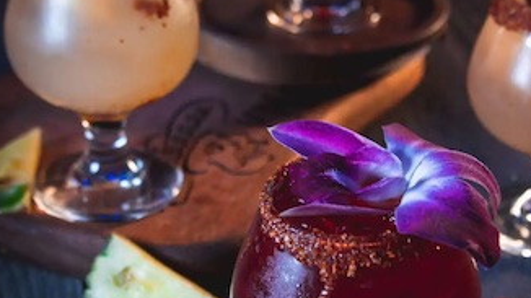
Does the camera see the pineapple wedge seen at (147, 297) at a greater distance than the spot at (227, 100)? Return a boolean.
False

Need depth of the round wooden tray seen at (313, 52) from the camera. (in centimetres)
87.2 centimetres.

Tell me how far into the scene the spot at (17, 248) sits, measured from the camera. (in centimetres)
76.0 centimetres.

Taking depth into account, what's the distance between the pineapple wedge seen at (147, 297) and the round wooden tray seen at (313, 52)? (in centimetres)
18.4 centimetres.

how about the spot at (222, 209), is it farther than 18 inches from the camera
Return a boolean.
True

